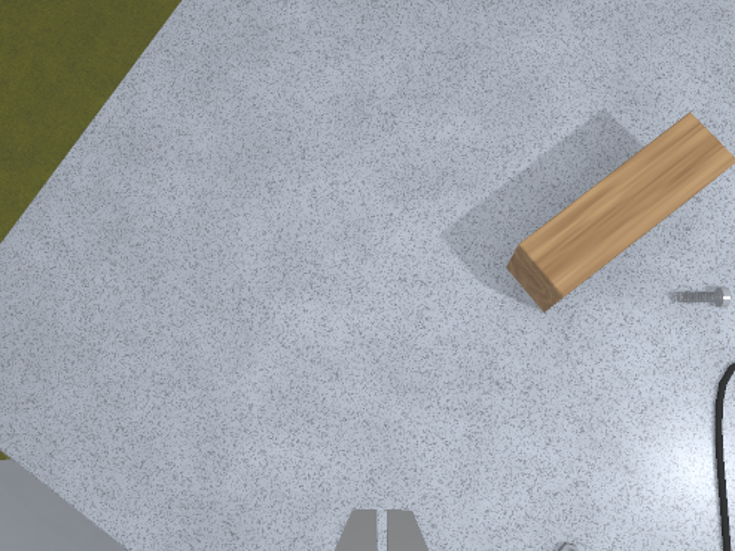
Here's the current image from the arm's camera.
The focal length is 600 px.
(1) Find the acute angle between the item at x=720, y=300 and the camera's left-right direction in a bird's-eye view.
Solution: 0°
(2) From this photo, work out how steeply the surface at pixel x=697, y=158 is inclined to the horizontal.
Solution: 0°
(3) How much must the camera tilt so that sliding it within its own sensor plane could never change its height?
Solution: 14°
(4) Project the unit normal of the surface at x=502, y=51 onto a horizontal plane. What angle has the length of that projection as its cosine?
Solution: 90°
